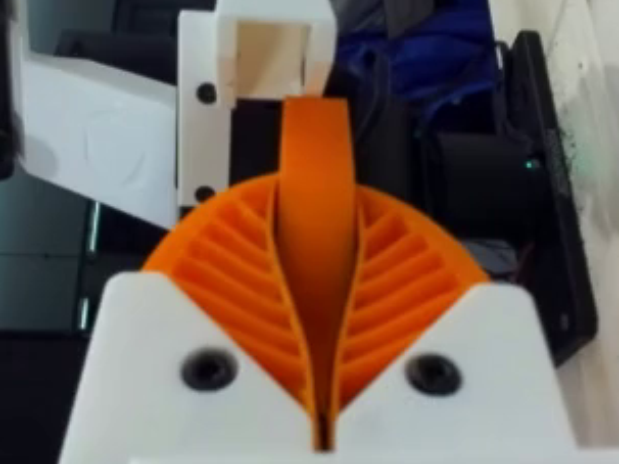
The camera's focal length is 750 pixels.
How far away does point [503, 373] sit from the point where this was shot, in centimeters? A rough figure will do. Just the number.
11
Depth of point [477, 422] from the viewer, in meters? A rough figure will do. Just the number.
0.10
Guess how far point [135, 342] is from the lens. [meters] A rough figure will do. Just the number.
0.12
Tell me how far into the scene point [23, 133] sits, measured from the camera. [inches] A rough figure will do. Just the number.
13
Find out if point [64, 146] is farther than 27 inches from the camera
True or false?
false
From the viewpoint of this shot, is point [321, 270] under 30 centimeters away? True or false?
true
